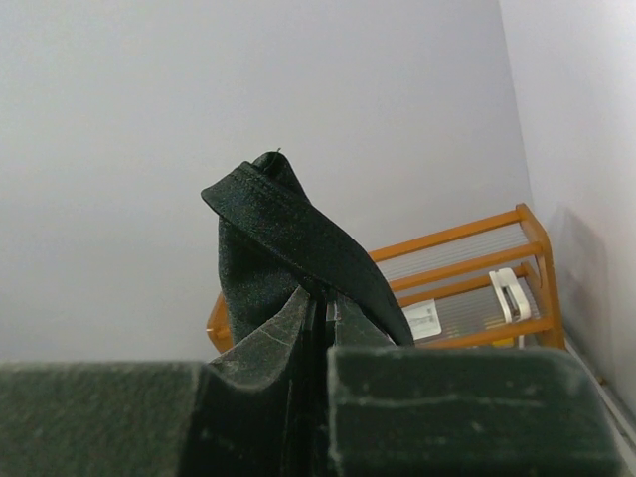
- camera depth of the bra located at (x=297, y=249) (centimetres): 12.6
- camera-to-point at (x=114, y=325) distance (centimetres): 89.8
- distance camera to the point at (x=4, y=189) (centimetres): 76.8
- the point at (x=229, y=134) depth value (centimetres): 71.4
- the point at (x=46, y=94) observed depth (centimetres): 69.4
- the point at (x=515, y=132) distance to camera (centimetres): 69.3
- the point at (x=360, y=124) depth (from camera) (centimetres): 69.8
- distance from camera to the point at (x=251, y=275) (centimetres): 15.0
